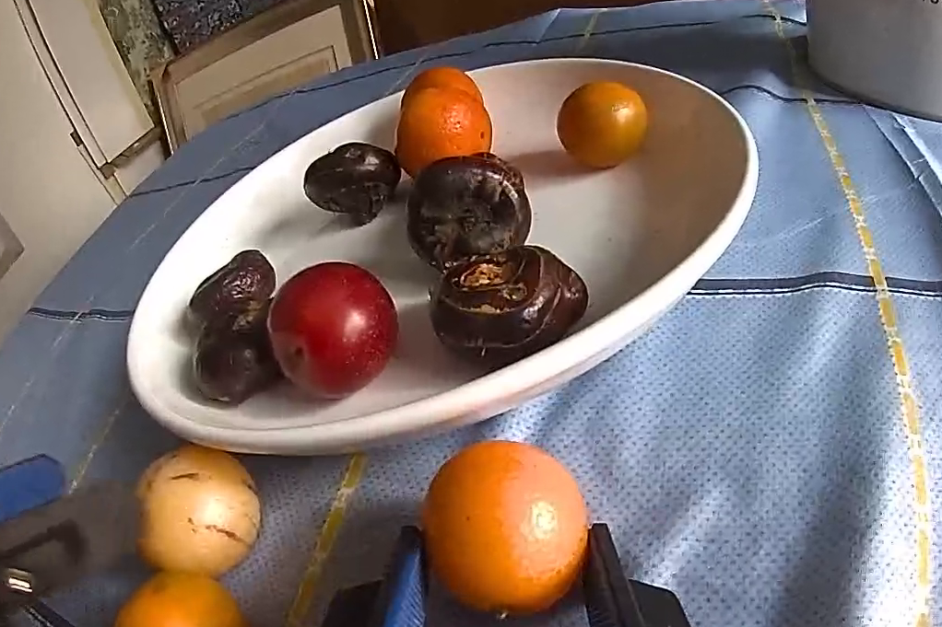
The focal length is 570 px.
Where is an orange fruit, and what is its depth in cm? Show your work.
Position in the image: (501, 510)
Edges: (504, 441), (504, 611)
Span in pixels = 611 − 441 = 170 px
Real span ≈ 3.5 cm
Distance from the camera = focal length × real span ÷ span in pixels = 570 × 3.5 ÷ 170 = 11.7 cm
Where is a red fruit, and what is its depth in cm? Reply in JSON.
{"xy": [332, 323], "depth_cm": 14.9}
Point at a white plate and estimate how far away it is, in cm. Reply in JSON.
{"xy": [644, 227], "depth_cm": 19.2}
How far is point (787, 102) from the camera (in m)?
0.253
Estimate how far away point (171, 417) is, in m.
0.144
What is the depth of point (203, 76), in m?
1.050
